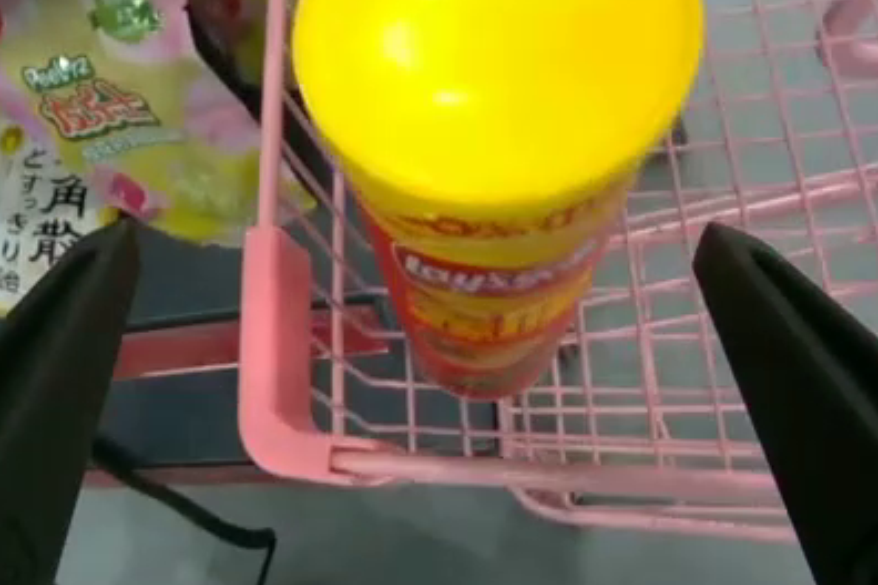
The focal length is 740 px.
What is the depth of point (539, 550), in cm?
81.3
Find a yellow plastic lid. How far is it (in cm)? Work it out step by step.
Location: (497, 29)
Endpoints: (293, 40), (701, 40)
Span in pixels = 701 - 293 = 408 px
Physical span ≈ 7.1 cm
Depth = focal length · physical span / span in pixels = 740 · 7.1 / 408 = 12.9 cm
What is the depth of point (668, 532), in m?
0.773
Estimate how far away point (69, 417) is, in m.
0.097
